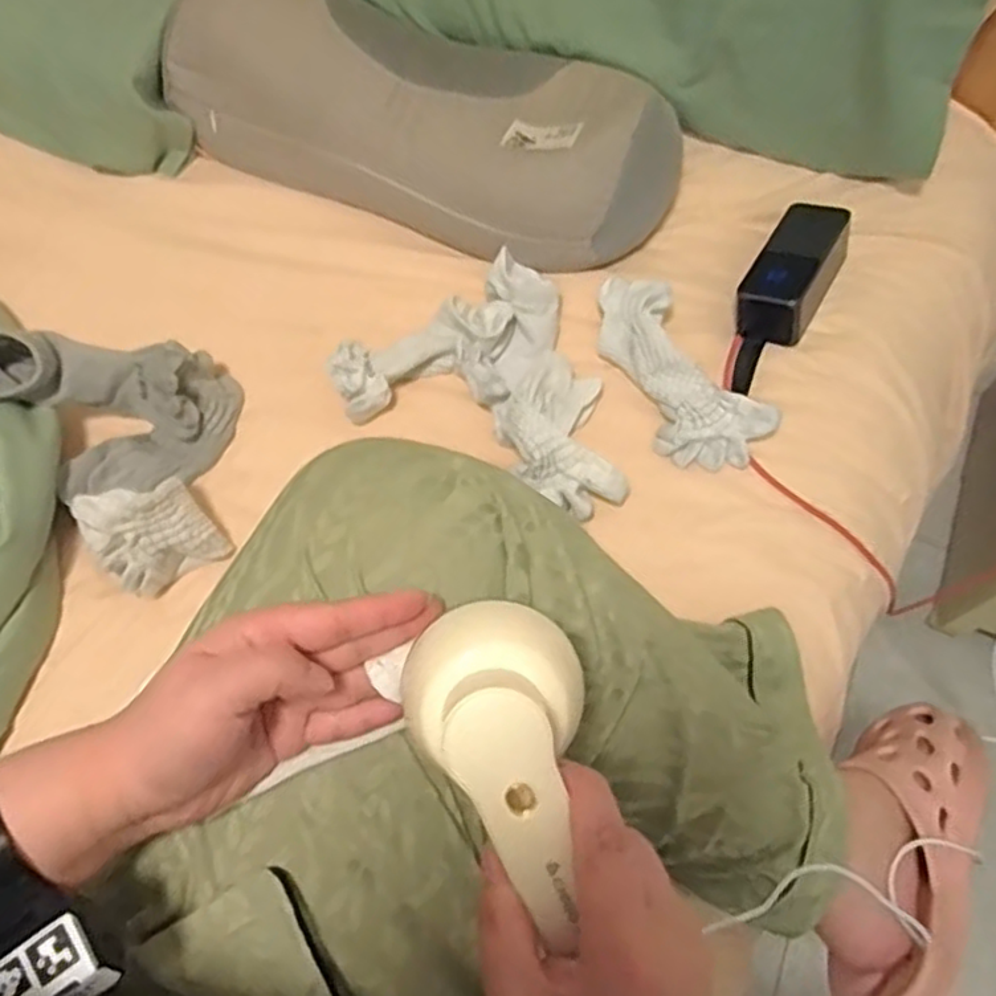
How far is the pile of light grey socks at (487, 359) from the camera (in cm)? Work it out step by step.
Edges: (451, 299), (585, 521)
Physical span ~ 20.3 cm
Apparent span = sqrt((585 - 451)**2 + (521 - 299)**2) = 259 px
Focal length ~ 800 px
Distance = focal length * physical span / apparent span = 800 * 20.3 / 259 = 62.7 cm
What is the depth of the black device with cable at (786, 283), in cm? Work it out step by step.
Edges: (830, 206), (755, 336)
Physical span ~ 12.7 cm
Apparent span = sqrt((830 - 755)**2 + (336 - 206)**2) = 150 px
Distance = focal length * physical span / apparent span = 800 * 12.7 / 150 = 67.7 cm
